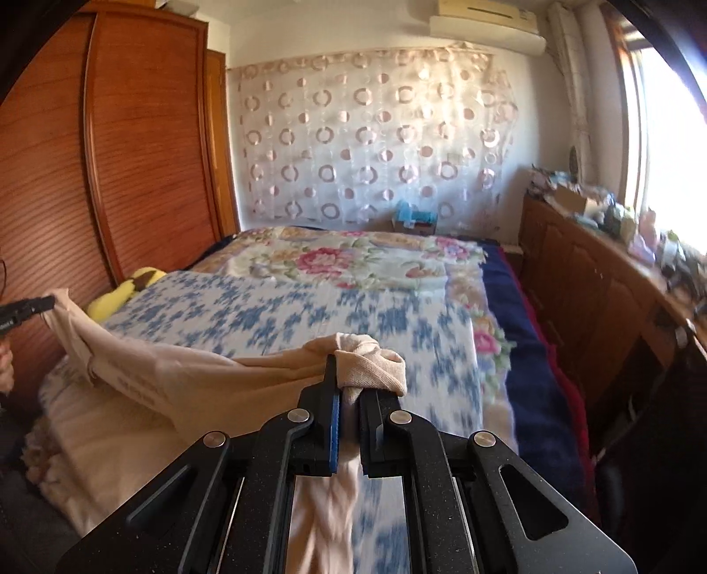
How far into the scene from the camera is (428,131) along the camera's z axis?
5.508 feet

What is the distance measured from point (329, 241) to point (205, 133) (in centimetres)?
93.0

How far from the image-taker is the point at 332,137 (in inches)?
73.14

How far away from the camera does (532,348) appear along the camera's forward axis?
2.170 ft

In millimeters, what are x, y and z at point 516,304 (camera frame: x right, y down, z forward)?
(623, 44, 859)

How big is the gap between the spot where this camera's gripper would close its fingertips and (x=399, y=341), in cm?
23.8

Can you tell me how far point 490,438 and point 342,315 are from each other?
13.90 inches

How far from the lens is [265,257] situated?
131.0 centimetres

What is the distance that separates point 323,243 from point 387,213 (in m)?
0.89

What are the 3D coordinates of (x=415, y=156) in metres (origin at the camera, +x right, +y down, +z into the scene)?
(0.515, -1.012, 1.812)

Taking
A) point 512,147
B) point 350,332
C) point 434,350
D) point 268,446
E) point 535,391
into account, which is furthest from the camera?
point 512,147

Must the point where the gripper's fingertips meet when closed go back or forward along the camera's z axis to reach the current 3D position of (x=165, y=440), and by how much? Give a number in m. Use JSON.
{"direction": "forward", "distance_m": 0.062}

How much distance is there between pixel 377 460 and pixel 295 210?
2.34 metres

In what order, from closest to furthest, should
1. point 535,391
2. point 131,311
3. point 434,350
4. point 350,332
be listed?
point 434,350 → point 350,332 → point 131,311 → point 535,391

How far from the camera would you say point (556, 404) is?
1.565 ft

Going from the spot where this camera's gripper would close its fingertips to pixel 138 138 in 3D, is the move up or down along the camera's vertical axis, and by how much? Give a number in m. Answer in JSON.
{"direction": "up", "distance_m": 0.671}

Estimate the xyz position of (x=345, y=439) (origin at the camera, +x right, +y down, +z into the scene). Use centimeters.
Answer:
(0.0, 5.4, 8.9)

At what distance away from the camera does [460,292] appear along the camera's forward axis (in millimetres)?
958

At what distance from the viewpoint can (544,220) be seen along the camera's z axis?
1.42 m

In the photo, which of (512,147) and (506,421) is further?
(512,147)

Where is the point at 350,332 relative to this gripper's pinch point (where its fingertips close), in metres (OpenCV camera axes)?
(0.004, 0.019, 0.247)

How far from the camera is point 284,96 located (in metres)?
1.74

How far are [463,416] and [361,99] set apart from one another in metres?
2.11

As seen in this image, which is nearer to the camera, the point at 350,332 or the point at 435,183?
the point at 350,332

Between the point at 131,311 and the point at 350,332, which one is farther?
the point at 131,311

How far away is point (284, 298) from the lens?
45.4 centimetres

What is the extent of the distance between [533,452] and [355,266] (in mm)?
978
